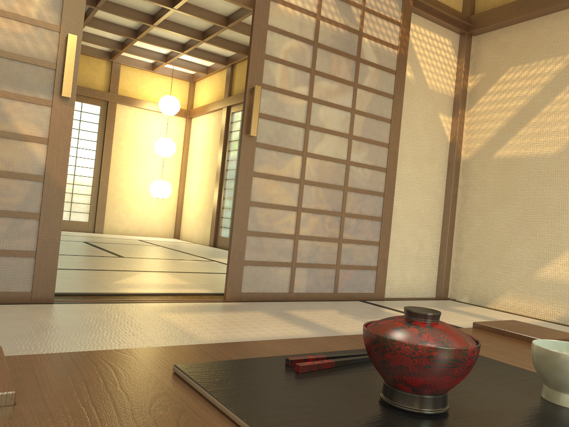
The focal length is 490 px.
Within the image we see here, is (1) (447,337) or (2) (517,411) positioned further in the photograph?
(2) (517,411)

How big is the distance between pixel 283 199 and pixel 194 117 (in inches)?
245

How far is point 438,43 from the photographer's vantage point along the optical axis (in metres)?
4.03

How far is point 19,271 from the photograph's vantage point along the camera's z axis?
2311 mm

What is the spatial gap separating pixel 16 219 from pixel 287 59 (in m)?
1.80

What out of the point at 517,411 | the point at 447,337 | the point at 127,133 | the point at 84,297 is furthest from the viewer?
the point at 127,133

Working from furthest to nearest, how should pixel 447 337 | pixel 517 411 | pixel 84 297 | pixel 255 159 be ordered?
pixel 255 159 > pixel 84 297 > pixel 517 411 > pixel 447 337

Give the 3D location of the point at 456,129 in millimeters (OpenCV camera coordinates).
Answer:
(1436, -698, 4115)

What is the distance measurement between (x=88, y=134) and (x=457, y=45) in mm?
6174

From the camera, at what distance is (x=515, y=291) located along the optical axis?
367cm

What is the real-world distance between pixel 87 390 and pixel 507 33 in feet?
14.2

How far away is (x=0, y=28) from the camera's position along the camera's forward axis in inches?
87.8

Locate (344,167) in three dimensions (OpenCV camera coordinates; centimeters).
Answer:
(41, -32, 339)

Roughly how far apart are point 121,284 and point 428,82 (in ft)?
9.17

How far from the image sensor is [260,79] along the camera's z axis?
2.98m

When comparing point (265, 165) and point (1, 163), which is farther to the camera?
point (265, 165)

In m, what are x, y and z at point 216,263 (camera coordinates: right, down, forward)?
(-0.71, 0.52, 5.12)

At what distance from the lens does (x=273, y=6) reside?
3.02 m

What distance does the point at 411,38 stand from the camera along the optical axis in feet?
12.6

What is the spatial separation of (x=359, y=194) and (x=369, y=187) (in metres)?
0.11

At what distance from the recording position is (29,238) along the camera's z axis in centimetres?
233

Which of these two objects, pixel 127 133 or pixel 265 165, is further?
pixel 127 133

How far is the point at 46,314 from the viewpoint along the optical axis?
2.11 meters
